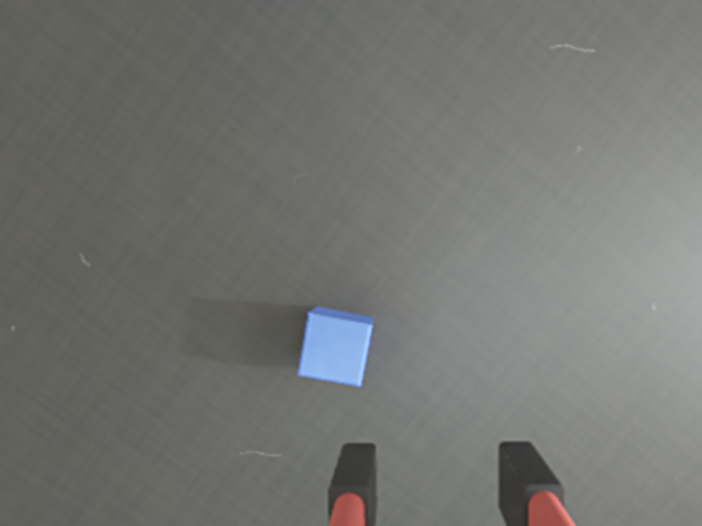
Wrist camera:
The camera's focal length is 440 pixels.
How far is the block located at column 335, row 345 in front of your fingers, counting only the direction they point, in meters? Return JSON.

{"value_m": 0.109}

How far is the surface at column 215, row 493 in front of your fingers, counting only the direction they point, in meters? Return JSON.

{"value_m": 0.142}

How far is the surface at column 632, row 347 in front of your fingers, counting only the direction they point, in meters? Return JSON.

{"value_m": 0.151}

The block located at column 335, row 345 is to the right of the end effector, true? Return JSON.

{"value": false}

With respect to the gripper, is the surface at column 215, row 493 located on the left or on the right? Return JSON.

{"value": "left"}

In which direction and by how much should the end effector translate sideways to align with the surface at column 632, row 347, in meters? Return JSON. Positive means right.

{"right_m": 0.136}

